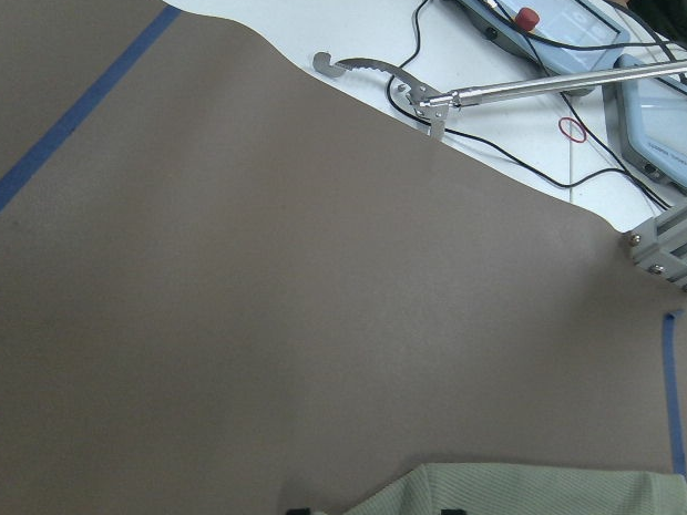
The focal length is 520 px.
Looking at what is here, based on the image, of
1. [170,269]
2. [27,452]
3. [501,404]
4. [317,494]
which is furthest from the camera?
[501,404]

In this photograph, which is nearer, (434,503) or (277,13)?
(434,503)

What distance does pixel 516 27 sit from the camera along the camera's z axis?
0.665 m

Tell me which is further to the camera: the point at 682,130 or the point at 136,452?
the point at 682,130

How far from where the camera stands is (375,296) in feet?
0.939

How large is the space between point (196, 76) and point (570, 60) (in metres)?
0.549

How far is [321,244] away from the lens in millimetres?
291

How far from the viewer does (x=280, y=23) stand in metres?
0.543

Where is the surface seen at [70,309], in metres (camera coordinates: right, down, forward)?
(-0.119, 0.023, 0.224)

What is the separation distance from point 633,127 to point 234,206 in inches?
23.18

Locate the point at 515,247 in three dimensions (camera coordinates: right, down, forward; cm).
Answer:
(11.6, -0.7, 34.7)

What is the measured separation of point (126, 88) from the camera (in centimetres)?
29.5

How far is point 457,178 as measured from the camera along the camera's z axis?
0.361 m

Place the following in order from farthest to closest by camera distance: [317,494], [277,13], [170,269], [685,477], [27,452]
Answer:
[277,13] > [685,477] > [170,269] > [317,494] > [27,452]

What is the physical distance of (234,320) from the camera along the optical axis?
0.249 metres

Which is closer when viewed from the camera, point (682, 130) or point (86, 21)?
point (86, 21)

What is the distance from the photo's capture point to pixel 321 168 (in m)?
0.319

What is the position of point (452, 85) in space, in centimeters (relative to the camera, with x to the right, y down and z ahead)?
(12.7, -20.1, 60.4)

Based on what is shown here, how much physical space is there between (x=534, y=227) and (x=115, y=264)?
272 millimetres

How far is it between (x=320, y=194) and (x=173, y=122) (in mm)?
94

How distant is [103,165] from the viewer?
10.43 inches

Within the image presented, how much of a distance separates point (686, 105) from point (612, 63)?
146mm

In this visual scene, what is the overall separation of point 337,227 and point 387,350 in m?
0.077
